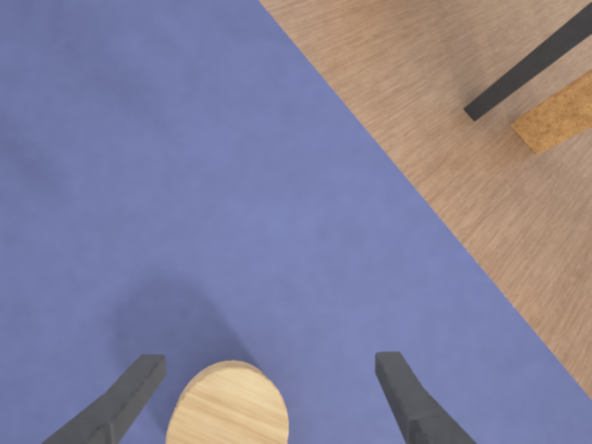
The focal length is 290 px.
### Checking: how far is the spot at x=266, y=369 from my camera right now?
Around 16.2 centimetres

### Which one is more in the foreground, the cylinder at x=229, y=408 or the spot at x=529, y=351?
The cylinder at x=229, y=408

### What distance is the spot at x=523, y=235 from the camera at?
Around 121.9 centimetres

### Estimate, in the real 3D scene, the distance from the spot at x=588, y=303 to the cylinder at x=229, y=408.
Around 164.4 centimetres

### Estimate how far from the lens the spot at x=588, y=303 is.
Around 120.1 centimetres

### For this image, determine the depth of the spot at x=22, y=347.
Around 13.8 centimetres

